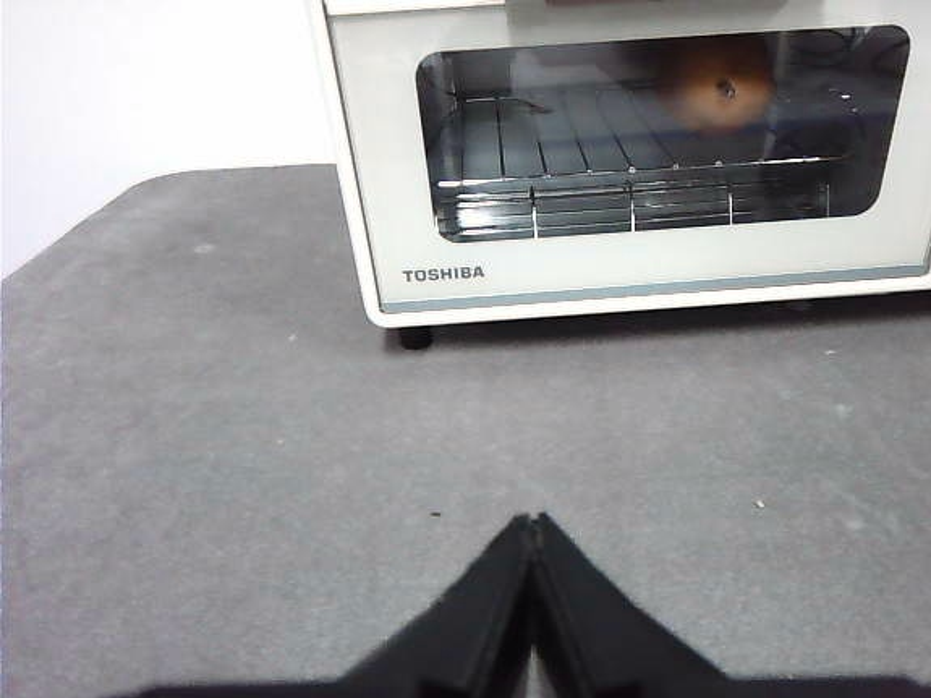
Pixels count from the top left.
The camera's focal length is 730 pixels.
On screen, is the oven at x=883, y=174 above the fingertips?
Yes.
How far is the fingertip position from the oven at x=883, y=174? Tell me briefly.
From the end effector fingertips to the oven at x=883, y=174 it is 32.1 centimeters.
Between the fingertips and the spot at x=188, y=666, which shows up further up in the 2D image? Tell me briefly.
The fingertips are further up in the 2D image.
